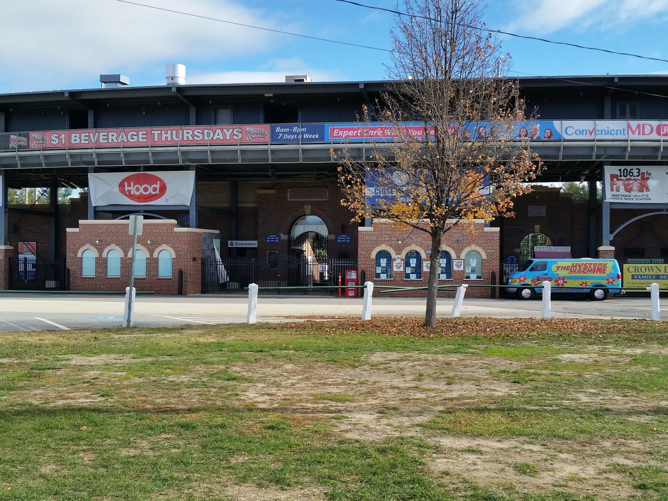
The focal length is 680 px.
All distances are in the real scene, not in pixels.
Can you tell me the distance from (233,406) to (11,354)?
5985 millimetres

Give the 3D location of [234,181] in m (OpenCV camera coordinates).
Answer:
(-5.66, -3.93, 38.66)

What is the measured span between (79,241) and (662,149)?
28.5 meters

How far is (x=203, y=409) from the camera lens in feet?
24.4

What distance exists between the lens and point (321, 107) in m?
36.4

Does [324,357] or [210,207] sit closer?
[324,357]

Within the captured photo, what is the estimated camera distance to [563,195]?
3741 centimetres

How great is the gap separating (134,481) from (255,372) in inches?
187

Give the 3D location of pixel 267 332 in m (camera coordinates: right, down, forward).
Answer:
(-1.50, 1.84, 15.31)

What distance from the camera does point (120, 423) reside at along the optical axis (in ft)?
22.3

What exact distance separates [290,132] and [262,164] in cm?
334

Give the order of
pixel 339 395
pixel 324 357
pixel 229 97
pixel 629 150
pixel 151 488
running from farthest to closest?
pixel 229 97 → pixel 629 150 → pixel 324 357 → pixel 339 395 → pixel 151 488

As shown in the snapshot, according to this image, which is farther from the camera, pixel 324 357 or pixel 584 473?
pixel 324 357

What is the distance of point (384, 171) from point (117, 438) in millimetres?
11892

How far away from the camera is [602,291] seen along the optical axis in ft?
96.4

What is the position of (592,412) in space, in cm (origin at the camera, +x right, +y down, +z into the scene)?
(278, 174, 721)

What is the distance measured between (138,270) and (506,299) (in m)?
18.0

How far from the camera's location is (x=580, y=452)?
578 centimetres

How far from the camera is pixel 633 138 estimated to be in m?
30.5

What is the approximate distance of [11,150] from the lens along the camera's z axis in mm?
35432

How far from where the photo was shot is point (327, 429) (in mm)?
6589

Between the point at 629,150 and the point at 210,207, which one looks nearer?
the point at 629,150

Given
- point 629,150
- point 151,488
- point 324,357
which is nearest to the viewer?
point 151,488
